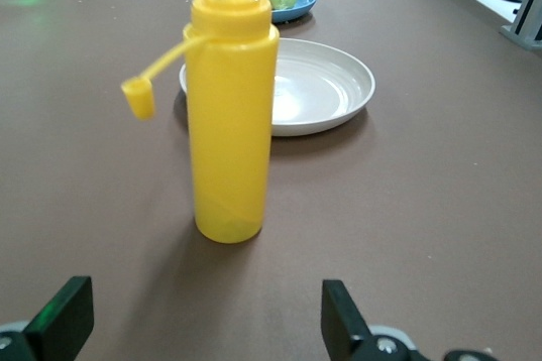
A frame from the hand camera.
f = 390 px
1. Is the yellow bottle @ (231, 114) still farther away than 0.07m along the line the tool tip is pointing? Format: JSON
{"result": false}
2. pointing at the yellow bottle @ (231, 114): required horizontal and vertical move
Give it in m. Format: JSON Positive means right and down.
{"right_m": 0.009, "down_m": -0.071}
